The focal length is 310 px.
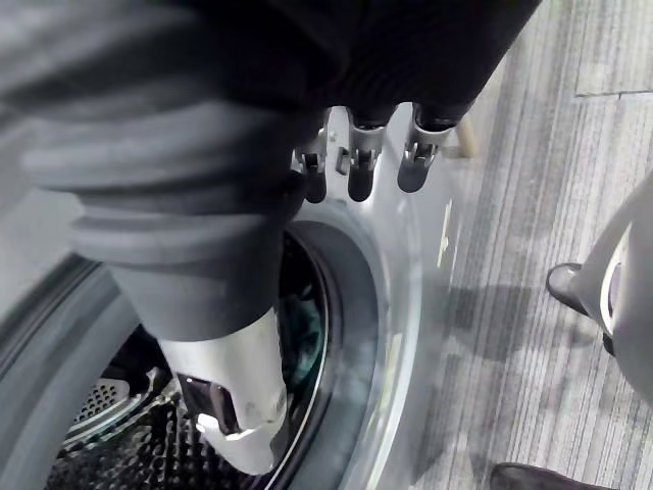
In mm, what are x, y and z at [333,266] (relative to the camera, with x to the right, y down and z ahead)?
(14, 9, 300)

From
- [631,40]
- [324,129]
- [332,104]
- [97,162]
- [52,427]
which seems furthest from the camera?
[631,40]

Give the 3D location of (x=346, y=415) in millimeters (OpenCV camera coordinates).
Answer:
(32, 179, 347)

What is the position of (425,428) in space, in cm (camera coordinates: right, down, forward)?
(20.0, 31.7, 57.1)

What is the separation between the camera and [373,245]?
0.288 meters

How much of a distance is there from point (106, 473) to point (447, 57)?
2.218 feet

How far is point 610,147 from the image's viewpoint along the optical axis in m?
0.470

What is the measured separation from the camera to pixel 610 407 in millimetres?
446

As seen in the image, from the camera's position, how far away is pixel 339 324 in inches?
13.48

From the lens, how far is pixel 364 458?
0.350 meters

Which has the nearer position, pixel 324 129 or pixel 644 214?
pixel 324 129

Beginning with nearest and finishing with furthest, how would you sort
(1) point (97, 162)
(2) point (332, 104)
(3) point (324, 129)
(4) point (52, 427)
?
(1) point (97, 162) < (2) point (332, 104) < (4) point (52, 427) < (3) point (324, 129)

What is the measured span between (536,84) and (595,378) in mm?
489

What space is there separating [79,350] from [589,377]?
0.627 meters

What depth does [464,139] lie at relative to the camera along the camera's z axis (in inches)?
20.82

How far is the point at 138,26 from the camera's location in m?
0.034

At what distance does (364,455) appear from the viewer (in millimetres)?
351

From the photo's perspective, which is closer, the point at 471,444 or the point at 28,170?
the point at 28,170

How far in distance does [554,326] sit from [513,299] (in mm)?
68

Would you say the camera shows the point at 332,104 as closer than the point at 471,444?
Yes

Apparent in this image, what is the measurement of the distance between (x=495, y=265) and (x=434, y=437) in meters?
0.331

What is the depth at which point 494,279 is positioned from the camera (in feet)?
1.768

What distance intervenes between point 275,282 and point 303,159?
92 millimetres
